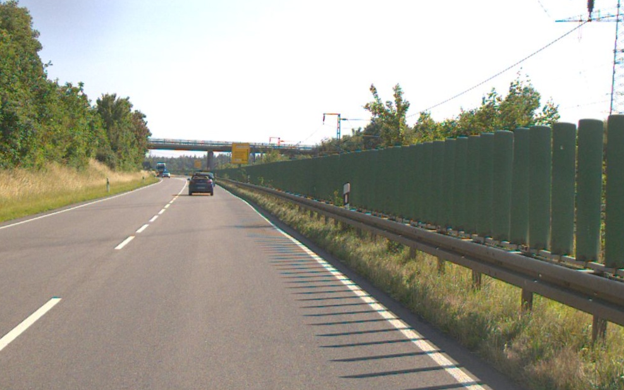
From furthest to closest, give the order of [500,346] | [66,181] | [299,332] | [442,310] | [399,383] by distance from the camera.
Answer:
1. [66,181]
2. [442,310]
3. [299,332]
4. [500,346]
5. [399,383]

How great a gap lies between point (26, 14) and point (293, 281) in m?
52.7

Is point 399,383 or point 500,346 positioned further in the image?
point 500,346

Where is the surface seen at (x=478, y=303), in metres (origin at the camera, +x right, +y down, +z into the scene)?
(1.83, 1.13, 11.43)

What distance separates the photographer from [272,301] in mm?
12199

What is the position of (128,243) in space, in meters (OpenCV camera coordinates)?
(-3.93, 0.99, 21.69)

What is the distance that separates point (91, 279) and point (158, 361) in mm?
6347

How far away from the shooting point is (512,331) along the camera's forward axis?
9551mm

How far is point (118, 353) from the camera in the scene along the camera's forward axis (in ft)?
27.6

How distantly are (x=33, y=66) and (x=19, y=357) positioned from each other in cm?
5165

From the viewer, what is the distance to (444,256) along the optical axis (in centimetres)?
1324

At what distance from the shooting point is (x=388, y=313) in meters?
11.3

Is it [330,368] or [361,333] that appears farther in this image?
[361,333]

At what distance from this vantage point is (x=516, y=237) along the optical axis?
11139mm

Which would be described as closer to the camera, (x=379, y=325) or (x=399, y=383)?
(x=399, y=383)

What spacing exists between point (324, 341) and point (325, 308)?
2.11 meters

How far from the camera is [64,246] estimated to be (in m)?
20.4

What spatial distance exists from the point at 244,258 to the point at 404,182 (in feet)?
10.2

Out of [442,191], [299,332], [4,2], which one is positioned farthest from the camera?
[4,2]

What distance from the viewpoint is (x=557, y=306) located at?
10.4 metres

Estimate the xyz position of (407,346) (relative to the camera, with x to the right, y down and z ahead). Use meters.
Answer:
(0.83, 1.27, 9.09)

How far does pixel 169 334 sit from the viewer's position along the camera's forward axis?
9.51 meters

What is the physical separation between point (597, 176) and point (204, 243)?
13545 mm
